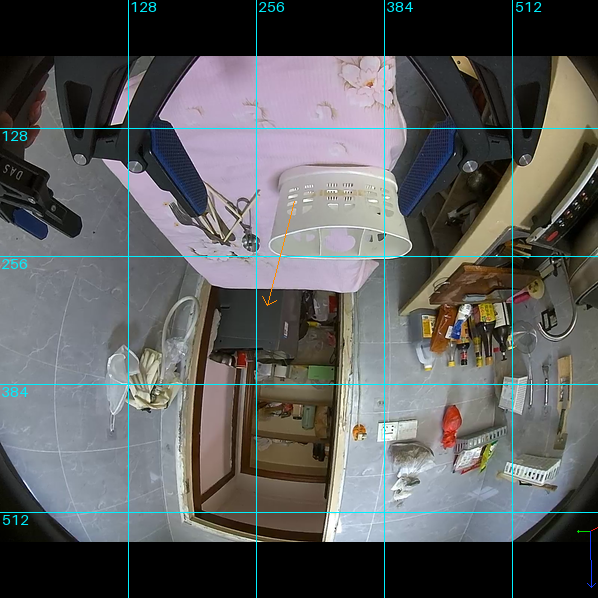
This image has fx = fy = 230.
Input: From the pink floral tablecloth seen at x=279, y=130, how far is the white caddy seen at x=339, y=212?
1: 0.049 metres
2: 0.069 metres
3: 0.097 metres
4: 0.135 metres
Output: 4: 0.135 metres
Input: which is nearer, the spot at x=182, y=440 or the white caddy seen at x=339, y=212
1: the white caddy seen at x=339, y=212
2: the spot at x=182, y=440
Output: 1: the white caddy seen at x=339, y=212
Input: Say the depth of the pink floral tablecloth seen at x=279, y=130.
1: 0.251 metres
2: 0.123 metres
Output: 1: 0.251 metres
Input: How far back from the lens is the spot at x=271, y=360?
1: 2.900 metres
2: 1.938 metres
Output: 2: 1.938 metres
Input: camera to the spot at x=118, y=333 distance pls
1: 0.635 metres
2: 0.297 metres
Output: 1: 0.635 metres
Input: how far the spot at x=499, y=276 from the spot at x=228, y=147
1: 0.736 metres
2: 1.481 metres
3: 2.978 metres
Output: 1: 0.736 metres
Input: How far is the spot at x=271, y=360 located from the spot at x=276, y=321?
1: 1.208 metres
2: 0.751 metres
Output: 2: 0.751 metres
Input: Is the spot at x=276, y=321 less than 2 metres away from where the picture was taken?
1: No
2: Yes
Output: 2: Yes
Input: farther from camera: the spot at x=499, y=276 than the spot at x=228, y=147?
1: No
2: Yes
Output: 2: Yes
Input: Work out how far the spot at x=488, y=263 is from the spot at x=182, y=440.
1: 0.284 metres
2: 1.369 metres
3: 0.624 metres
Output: 2: 1.369 metres
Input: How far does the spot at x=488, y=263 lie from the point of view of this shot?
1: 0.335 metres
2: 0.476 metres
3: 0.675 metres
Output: 2: 0.476 metres
